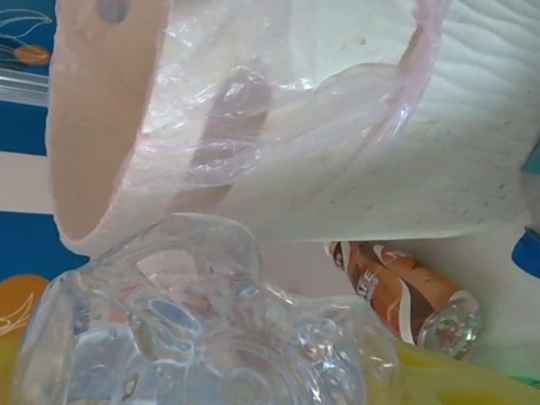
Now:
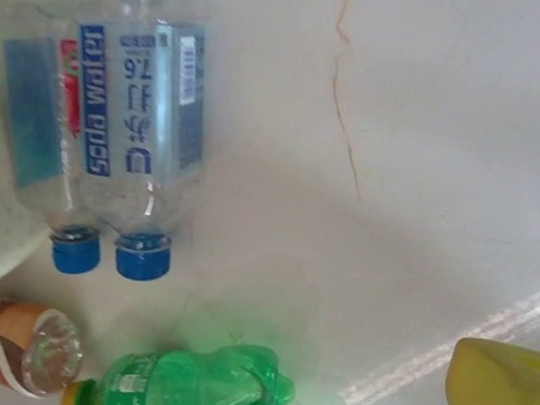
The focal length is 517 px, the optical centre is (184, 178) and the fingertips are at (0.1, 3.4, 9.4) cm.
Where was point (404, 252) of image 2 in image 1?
out of view
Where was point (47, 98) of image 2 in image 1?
out of view
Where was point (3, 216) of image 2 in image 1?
[493, 189]
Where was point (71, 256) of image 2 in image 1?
[539, 257]
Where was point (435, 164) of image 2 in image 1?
out of view
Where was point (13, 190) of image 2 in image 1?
[519, 171]
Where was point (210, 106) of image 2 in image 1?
out of view
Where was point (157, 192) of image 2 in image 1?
out of view
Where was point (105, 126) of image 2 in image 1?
out of view
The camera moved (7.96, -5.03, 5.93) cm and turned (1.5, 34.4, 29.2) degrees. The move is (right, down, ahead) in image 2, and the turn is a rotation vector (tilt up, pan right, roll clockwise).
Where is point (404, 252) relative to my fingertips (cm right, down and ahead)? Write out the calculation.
Match in image 1: out of view, so can't triangulate
Depth: about 25.8 cm
Right of the camera = (x - centre x) * depth / focal length = (404 - 184) * 25.8 / 517 = 11.0 cm
Down from the camera = (y - centre y) * depth / focal length = (252 - 178) * 25.8 / 517 = 3.7 cm
From the fingertips = (right, down, depth) - fingertips = (11.0, 3.7, 25.8) - (0.1, 3.4, 9.4) = (10.9, 0.3, 16.4) cm
Is that point where the fingertips would close? no
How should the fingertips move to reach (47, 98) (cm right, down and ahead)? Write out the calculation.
Match in image 1: out of view, so can't triangulate
Depth: about 28.0 cm
Right of the camera = (x - centre x) * depth / focal length = (47 - 184) * 28.0 / 517 = -7.4 cm
Down from the camera = (y - centre y) * depth / focal length = (98 - 178) * 28.0 / 517 = -4.3 cm
From the fingertips = (right, down, depth) - fingertips = (-7.4, -4.3, 28.0) - (0.1, 3.4, 9.4) = (-7.5, -7.7, 18.6) cm
Is that point where the fingertips would close? no
